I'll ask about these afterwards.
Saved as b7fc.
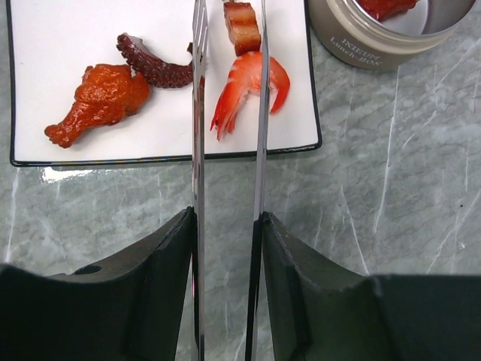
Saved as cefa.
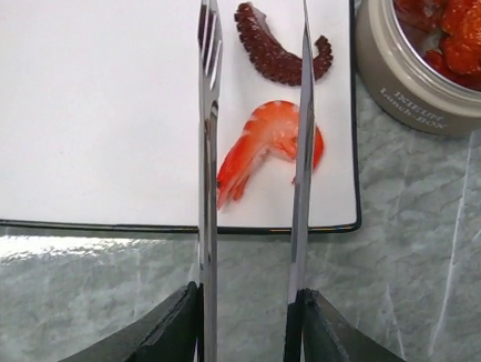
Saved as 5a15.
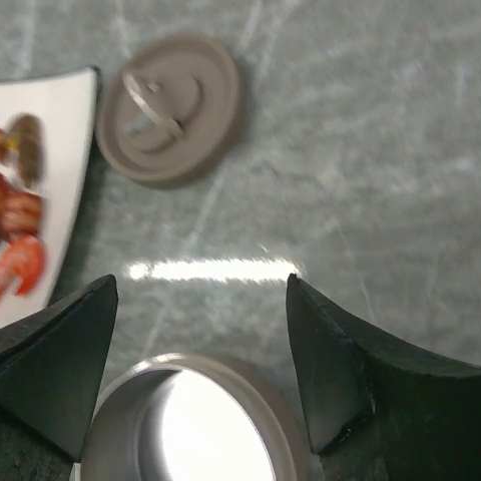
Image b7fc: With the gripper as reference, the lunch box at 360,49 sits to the right.
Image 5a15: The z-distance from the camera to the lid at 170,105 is 27.9 centimetres.
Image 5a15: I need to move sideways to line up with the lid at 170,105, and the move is 2.6 centimetres left.
